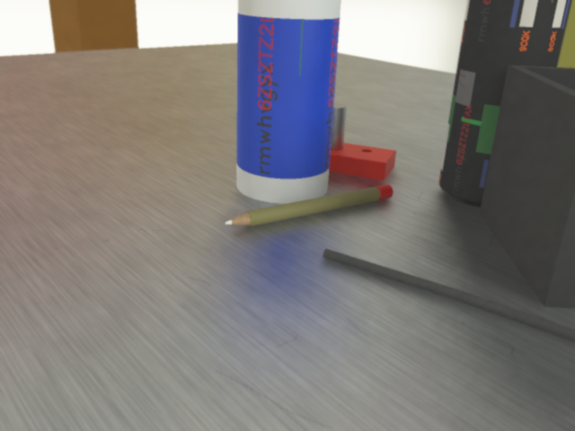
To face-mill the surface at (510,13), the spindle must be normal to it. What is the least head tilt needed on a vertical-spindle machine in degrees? 90
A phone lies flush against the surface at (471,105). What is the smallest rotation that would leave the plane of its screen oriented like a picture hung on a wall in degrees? 0
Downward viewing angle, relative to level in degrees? 24
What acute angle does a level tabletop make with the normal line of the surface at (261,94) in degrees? 0
